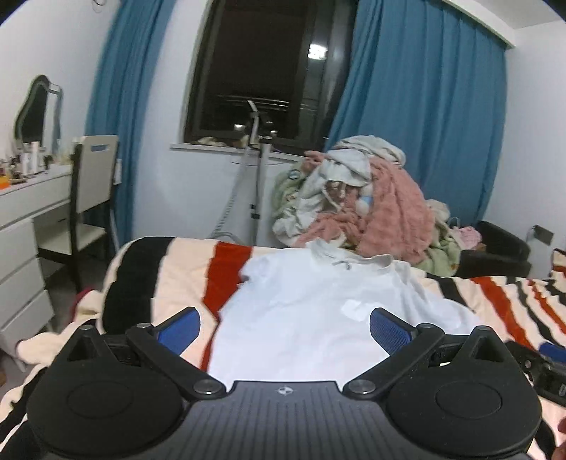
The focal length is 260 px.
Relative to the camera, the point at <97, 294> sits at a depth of 0.40 meters.
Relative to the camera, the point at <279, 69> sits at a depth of 1.55 meters.
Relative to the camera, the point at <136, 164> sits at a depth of 1.58 meters.
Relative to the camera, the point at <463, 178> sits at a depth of 1.67 meters.
